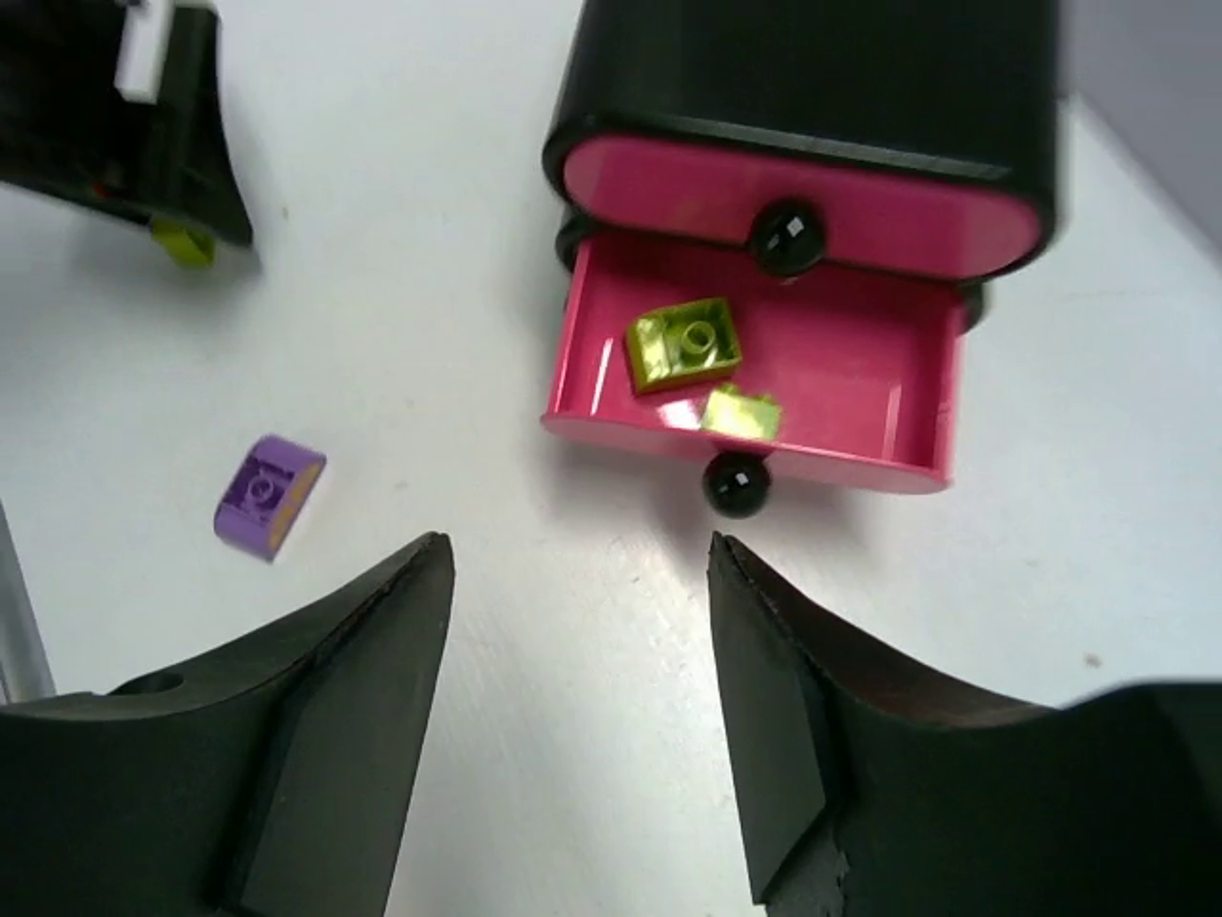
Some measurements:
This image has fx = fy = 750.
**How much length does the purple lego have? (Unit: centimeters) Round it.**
~6 cm

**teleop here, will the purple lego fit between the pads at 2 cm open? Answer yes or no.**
no

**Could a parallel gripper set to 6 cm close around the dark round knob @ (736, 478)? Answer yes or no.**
yes

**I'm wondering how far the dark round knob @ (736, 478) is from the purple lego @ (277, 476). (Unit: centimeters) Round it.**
~24 cm

